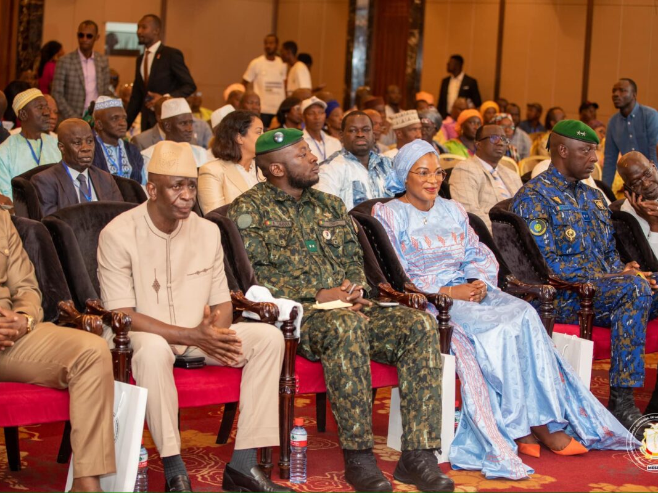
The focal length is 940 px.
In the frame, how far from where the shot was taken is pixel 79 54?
9.01 meters

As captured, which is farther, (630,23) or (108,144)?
(630,23)

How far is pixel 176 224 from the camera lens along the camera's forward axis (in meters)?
3.64

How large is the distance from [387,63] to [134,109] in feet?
20.9

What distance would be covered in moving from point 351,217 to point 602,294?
1.32 meters

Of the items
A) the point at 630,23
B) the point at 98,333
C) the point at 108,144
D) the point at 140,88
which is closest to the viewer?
the point at 98,333

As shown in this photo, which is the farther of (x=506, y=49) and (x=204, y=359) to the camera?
(x=506, y=49)

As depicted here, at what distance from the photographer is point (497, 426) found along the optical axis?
4057 mm

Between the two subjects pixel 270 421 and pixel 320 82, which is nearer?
pixel 270 421

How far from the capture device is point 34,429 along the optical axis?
4.32 m

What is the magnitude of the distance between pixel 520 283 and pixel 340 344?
128cm

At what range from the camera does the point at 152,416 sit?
130 inches

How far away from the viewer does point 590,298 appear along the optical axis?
451cm

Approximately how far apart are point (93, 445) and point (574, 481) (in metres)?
1.93

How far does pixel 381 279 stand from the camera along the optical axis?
14.0 ft

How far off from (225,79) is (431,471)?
11.3m

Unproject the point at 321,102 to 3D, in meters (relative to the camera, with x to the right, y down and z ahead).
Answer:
(-0.06, -1.20, 7.89)

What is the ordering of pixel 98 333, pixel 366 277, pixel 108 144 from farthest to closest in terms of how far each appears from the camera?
1. pixel 108 144
2. pixel 366 277
3. pixel 98 333

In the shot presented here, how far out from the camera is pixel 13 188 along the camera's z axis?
15.4ft

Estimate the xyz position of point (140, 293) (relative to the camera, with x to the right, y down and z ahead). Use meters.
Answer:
(-0.70, 0.18, 3.52)

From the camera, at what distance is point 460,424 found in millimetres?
4016

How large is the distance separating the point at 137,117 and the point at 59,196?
18.3 feet

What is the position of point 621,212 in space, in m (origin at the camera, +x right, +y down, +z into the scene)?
(1.64, -0.19, 5.27)
